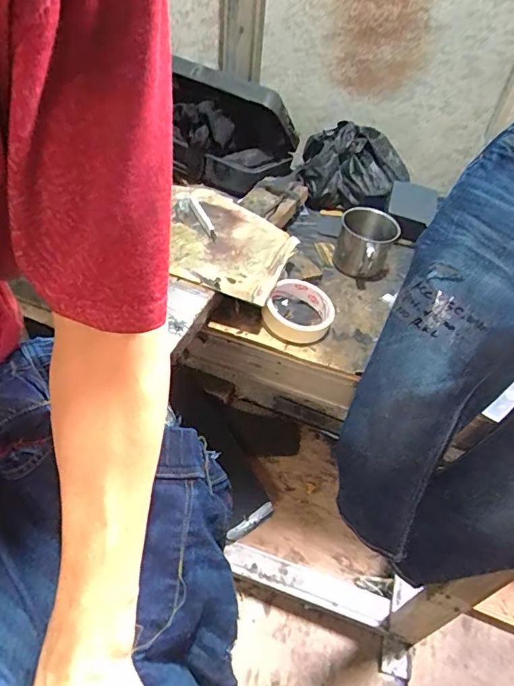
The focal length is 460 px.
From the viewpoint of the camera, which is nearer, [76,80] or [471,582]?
[76,80]

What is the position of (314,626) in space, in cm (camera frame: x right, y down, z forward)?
(13.9, 68.3, 110.0)

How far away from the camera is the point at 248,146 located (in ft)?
2.545

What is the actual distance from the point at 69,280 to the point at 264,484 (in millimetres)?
1151

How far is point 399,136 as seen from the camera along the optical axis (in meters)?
0.912

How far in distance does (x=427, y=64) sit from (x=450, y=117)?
109 mm

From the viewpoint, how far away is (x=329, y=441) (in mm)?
1404

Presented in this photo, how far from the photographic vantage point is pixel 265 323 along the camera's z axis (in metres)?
0.586

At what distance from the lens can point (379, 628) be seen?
109.7cm

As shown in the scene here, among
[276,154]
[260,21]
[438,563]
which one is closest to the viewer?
[438,563]

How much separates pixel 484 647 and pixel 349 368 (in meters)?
1.006

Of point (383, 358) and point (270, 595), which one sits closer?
point (383, 358)

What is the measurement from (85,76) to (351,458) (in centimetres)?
53.8

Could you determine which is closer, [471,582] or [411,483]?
[411,483]

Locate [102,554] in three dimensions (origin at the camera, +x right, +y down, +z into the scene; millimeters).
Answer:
(-105, 143, 310)

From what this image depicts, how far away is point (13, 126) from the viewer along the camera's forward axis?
0.202 meters

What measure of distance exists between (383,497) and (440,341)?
0.869ft

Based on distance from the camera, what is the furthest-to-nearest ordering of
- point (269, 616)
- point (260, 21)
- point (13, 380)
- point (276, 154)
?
1. point (269, 616)
2. point (260, 21)
3. point (276, 154)
4. point (13, 380)

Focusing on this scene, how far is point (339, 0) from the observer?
834mm

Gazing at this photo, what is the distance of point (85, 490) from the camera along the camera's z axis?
0.309 metres

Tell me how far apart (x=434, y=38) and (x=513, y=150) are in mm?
473

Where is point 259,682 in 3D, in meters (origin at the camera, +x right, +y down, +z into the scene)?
(0.005, 0.761, 1.025)

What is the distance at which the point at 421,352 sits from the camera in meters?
0.462
